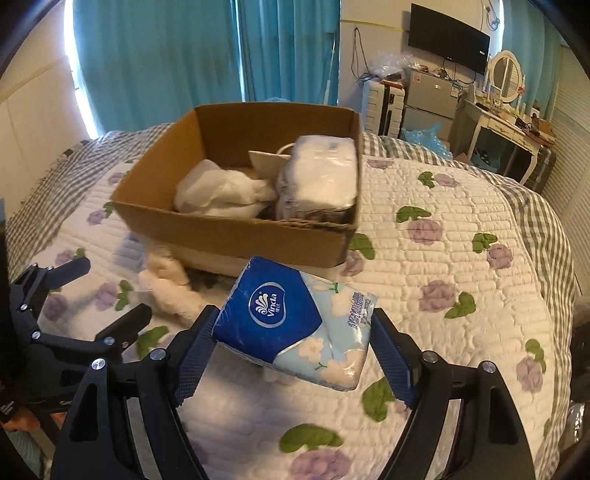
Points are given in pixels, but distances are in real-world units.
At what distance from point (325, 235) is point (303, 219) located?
1.7 cm

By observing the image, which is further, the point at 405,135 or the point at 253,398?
the point at 405,135

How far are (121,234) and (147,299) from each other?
0.148 m

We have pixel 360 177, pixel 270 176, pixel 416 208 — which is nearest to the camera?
pixel 360 177

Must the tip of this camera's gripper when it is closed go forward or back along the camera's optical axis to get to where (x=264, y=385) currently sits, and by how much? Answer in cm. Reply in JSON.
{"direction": "forward", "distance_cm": 3.8}

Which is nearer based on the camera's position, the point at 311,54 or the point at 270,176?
the point at 270,176

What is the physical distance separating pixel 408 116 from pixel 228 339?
1.766m

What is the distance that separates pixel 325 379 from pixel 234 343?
0.140 feet

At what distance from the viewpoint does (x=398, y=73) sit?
111.2 cm

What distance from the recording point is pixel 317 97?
5.710 feet

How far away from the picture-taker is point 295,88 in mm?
1715

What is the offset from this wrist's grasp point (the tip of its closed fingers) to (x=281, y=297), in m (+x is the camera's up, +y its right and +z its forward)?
(0.014, -0.007, -0.024)

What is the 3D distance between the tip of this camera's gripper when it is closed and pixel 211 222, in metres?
0.080

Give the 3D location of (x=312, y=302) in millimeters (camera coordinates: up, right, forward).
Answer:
(-25, 9, 104)

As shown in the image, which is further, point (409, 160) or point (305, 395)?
point (409, 160)

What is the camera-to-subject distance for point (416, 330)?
0.626 ft

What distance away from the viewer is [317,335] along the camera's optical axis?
95mm

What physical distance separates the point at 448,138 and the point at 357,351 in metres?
1.951

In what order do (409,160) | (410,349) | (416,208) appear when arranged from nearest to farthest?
(410,349)
(416,208)
(409,160)

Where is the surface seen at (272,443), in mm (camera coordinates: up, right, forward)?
(-158, -17, 134)

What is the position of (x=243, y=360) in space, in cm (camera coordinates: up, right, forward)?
(-9.9, -4.5, 18.1)

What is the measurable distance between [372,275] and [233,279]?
0.495 feet

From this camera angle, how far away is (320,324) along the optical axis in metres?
0.098

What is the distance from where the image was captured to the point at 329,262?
6.65 inches

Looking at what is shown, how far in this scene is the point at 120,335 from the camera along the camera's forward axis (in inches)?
4.13

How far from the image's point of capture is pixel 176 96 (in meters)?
1.081

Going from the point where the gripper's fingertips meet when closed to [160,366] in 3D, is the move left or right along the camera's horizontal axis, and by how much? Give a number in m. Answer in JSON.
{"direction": "left", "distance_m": 0.050}
